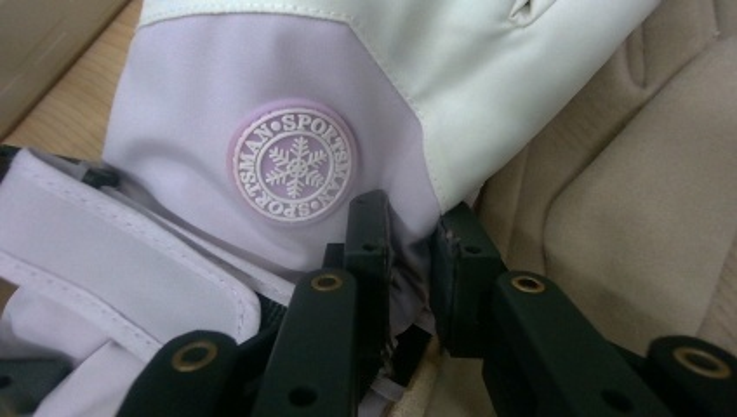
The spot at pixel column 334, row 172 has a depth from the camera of 0.089 m.
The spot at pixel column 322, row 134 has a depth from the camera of 0.087 m.
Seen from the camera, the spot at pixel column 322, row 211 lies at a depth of 0.090 m.
